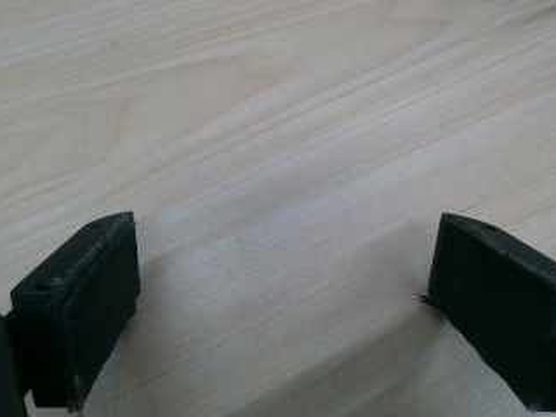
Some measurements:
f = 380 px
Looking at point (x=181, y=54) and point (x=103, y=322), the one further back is point (x=181, y=54).
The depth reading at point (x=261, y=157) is 134 mm.
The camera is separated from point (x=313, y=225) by 123 mm.
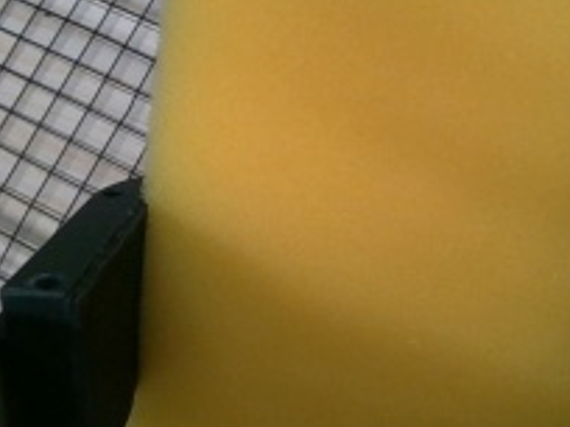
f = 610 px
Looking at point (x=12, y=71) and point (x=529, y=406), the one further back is point (x=12, y=71).
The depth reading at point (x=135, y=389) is 85 mm.
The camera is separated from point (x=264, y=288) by 82 mm.
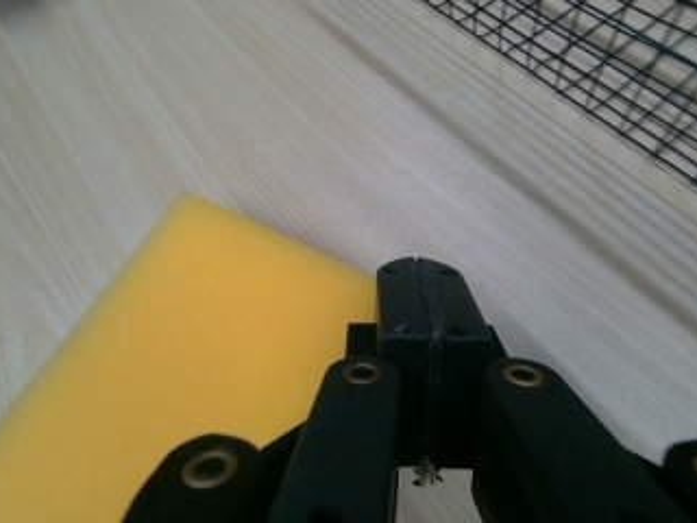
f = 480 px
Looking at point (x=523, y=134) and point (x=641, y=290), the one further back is point (x=523, y=134).
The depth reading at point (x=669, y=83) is 155 mm.
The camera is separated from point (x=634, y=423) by 115 mm.
